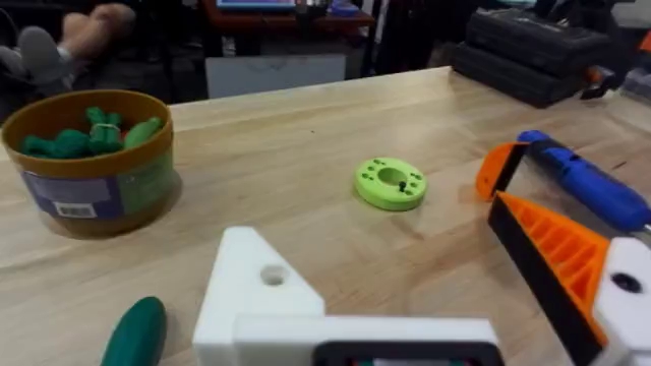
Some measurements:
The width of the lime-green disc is 8.6 cm.
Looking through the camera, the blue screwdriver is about 45.0 cm away.
